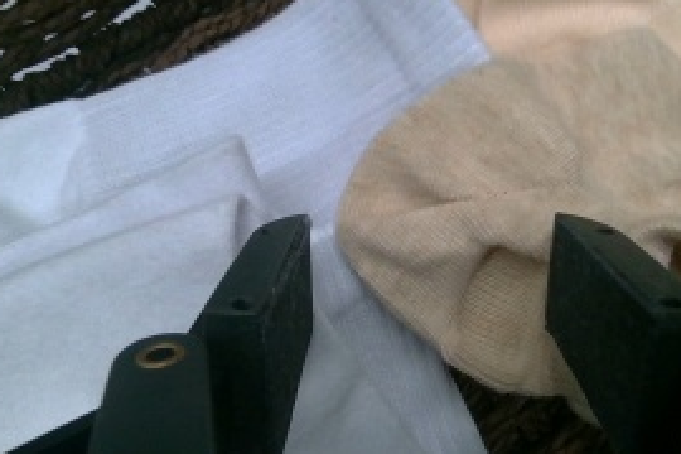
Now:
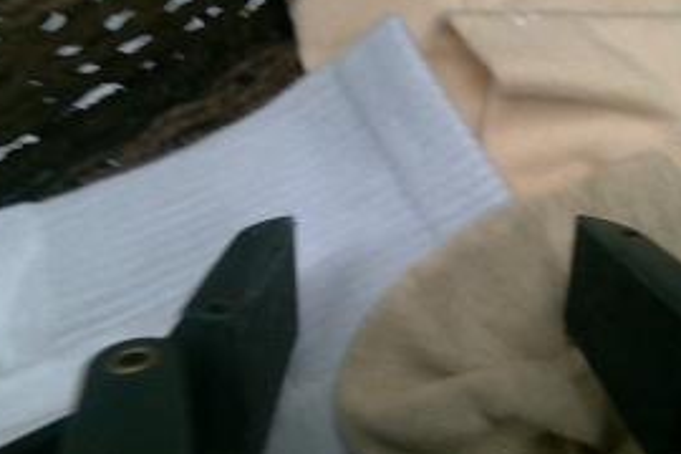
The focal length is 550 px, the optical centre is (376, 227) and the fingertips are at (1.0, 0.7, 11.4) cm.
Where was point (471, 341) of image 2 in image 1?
[468, 174]
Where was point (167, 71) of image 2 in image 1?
out of view
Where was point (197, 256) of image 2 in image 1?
[220, 140]
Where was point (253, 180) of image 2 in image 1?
[272, 77]
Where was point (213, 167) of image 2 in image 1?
[236, 68]
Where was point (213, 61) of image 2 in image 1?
out of view
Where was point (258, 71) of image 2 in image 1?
out of view
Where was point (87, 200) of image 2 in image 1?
[125, 96]
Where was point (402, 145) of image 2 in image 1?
[402, 32]
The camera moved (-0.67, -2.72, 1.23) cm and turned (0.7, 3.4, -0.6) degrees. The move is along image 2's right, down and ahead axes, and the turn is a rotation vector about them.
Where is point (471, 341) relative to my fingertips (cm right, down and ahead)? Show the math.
Match in image 1: (468, 174)
Lens distortion: small
Without the rotation = (468, 174) rotated by (-0.7, -3.4, 0.6) degrees = (435, 182)
Disparity in y = 182 − 341 = -159 px
Pixels from centre = 182 − 227 = -45 px
Depth = (focal length × move down − pixels from centre × move ahead) / disparity = (550 × (-2.72) − (-45) × 1.23) / (-159) = (-1496 − (-55.35)) / (-159) = -1440.65 / (-159) = 9.1 cm
Right of the camera = (x − centre x) × depth / focal length = (471 − 376) × 9.1 / 550 = 1.6 cm
Down from the camera = (y − centre y) × depth / focal length = (341 − 227) × 9.1 / 550 = 1.9 cm
From the fingertips = (right, down, depth) − fingertips = (1.6, 1.9, 9.1) − (1.0, 0.7, 11.4) = (0.6, 1.2, -2.3) cm
Would closing now pinch that exact spot? maybe
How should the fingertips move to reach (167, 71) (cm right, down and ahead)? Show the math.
Match in image 1: out of view, so can't triangulate
Depth ≈ 14.5 cm
Right of the camera = (x − centre x) × depth / focal length = (167 − 376) × 14.5 / 550 = -5.5 cm
Down from the camera = (y − centre y) × depth / focal length = (71 − 227) × 14.5 / 550 = -4.1 cm
From the fingertips = (right, down, depth) − fingertips = (-5.5, -4.1, 14.5) − (1.0, 0.7, 11.4) = (-6.5, -4.8, 3.1) cm
Would closing now pinch that exact spot? no
